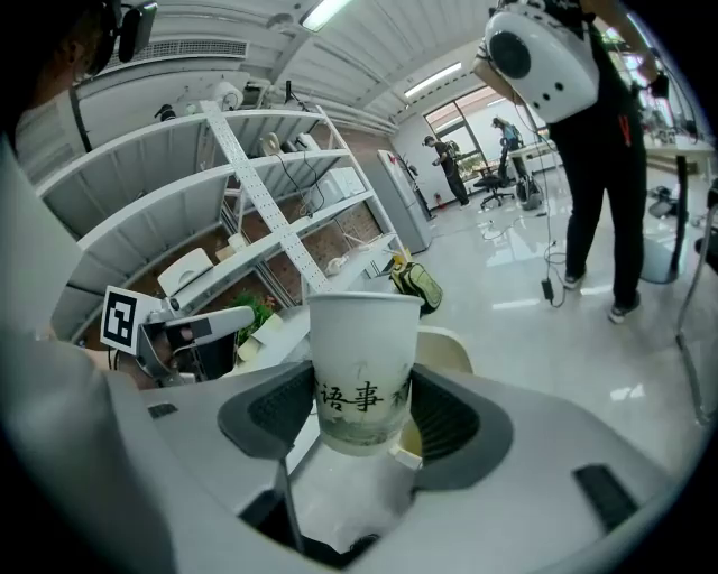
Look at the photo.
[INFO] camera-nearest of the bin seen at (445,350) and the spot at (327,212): The bin seen at (445,350)
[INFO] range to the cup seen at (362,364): 2.9 in
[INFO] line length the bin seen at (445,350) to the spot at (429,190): 194.0 in
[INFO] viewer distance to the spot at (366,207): 93.5 in
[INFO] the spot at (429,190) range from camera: 160.1 in
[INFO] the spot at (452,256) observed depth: 70.0 in
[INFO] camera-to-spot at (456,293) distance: 50.1 in
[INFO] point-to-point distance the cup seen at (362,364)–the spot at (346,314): 1.0 in
